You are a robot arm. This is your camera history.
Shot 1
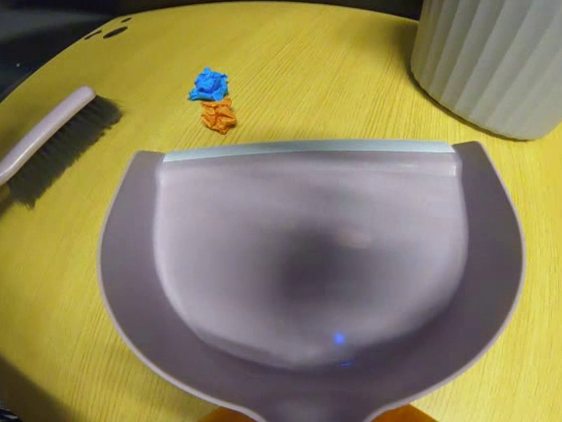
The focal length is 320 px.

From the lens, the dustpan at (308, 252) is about 6.2 inches away.
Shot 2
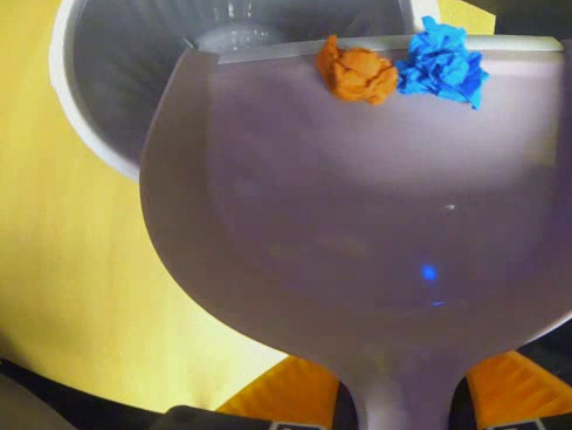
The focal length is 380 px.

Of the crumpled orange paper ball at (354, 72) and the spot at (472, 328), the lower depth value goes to the spot at (472, 328).
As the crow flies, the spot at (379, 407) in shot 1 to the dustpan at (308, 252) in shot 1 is 3.6 inches.
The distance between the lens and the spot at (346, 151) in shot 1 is 6.6 inches.
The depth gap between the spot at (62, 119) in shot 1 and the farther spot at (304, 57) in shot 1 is 3.6 inches.
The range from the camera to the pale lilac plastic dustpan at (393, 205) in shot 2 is 6.0 inches.
